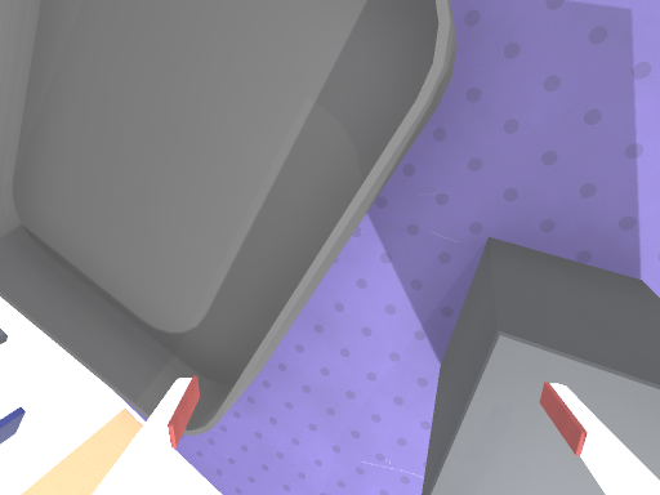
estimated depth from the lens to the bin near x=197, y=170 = 24 centimeters.
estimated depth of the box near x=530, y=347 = 11 centimeters.
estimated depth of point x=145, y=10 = 22 centimeters.
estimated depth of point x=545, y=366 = 11 centimeters.
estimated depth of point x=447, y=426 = 14 centimeters.
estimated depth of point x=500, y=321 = 12 centimeters.
